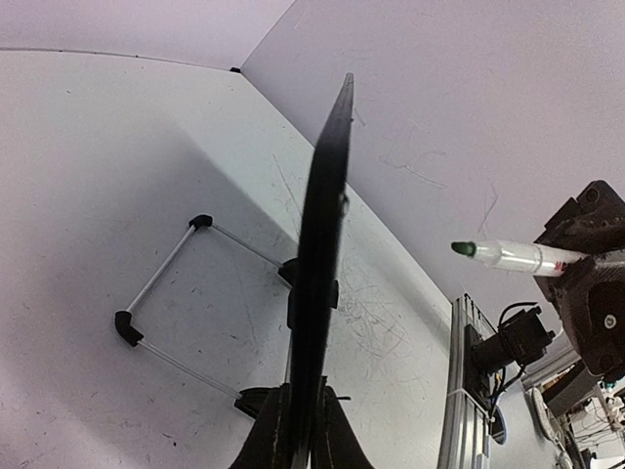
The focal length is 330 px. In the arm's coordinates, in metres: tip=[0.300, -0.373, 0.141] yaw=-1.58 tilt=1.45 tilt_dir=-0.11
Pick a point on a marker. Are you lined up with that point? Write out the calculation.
Marker: at (537, 259)
Going straight down, the gripper lands at: (160, 459)
Offset right in the picture ≈ 0.026 m
Offset up in the picture ≈ 0.013 m
Picture right, in the arm's axes = (cos(yaw), sin(yaw)) = (cos(-1.58), sin(-1.58)) = (-0.009, -1.000)
Picture up, in the arm's axes = (-sin(yaw), cos(yaw)) = (1.000, -0.009)
Move = offset right * picture right + offset up * picture up = 0.026 * (-0.009, -1.000) + 0.013 * (1.000, -0.009) = (0.013, -0.026) m
Goal = tip + move = (0.300, -0.373) + (0.013, -0.026) = (0.313, -0.399) m
Length of the move = sqrt(0.013^2 + (-0.026)^2) = 0.029 m
Lined up (within 0.02 m)? 0.029 >= 0.02, so no
